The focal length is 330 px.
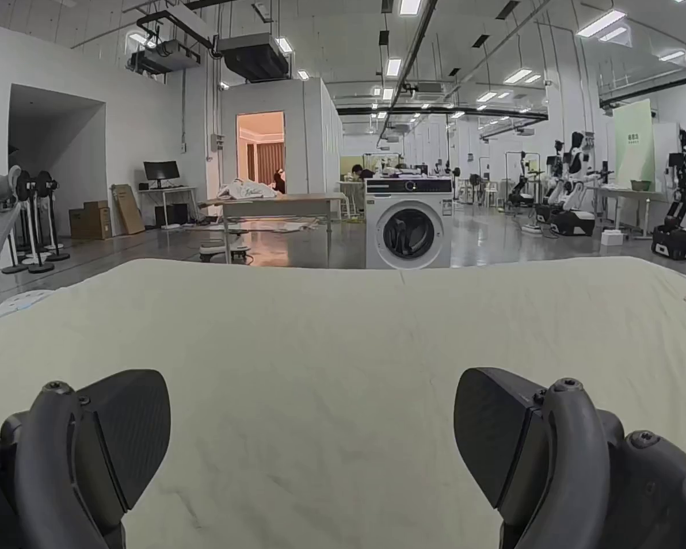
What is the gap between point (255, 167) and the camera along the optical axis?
729.1 centimetres

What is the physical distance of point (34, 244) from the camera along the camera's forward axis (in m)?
2.809

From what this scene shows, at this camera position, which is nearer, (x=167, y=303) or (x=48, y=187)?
(x=167, y=303)

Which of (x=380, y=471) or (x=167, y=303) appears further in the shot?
(x=167, y=303)

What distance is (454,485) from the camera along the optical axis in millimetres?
290

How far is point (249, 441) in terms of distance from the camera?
35.2 centimetres

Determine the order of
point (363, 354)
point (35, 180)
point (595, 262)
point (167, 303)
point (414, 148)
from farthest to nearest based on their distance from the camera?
point (414, 148) → point (35, 180) → point (595, 262) → point (167, 303) → point (363, 354)

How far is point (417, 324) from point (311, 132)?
6.792 metres

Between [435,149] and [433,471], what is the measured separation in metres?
8.148

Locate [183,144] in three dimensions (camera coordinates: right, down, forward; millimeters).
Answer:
(-3423, -2727, 6043)

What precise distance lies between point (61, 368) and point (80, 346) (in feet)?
0.277

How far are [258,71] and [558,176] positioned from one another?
20.579ft

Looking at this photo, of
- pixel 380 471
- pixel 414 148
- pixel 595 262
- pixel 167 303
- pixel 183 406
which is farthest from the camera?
pixel 414 148

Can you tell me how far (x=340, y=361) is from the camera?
0.539m

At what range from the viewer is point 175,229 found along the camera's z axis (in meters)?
5.406

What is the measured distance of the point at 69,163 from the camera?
427.8 cm

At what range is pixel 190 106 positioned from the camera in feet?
19.043

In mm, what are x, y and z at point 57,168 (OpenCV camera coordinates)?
(-5376, -1782, 4314)

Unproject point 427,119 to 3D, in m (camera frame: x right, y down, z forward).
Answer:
(2.212, -3.791, 7.385)

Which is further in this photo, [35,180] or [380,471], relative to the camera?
[35,180]

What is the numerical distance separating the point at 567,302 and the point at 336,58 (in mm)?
8904

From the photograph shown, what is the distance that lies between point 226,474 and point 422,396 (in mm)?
275

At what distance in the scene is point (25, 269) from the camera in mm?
2711
